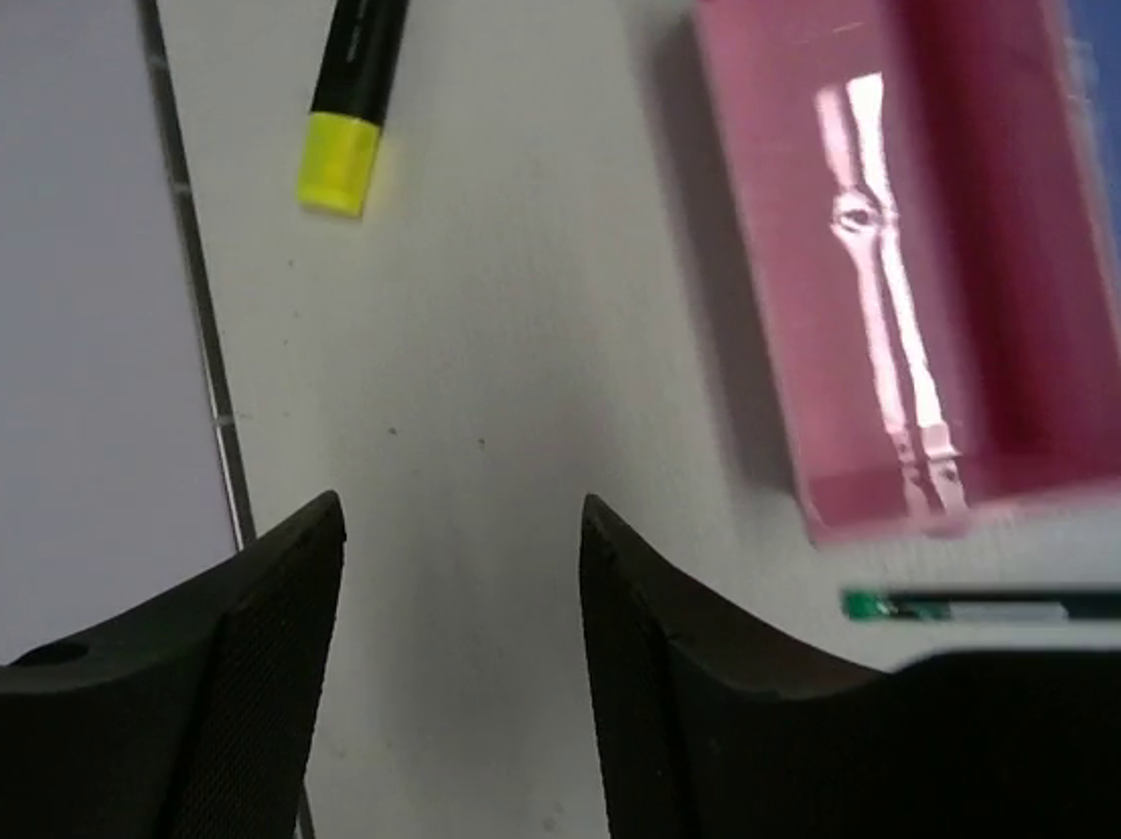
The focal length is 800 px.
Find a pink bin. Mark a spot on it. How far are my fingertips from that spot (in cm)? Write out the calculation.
Where the fingertips would meet: pixel (459, 512), depth ≈ 14.9 cm
Pink bin: pixel (923, 207), depth ≈ 23.8 cm
Forward = object depth - fingertip depth = 23.8 - 14.9 = 8.9 cm
Right of the fingertips ≈ 13.7 cm
Down from the fingertips ≈ -8.2 cm
Total distance = sqrt(forward^2 + right^2 + down^2) = sqrt(8.9^2 + 13.7^2 + (-8.2)^2) = 18.3 cm
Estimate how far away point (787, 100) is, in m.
0.247
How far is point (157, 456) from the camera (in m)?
0.326
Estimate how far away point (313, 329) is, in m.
0.305
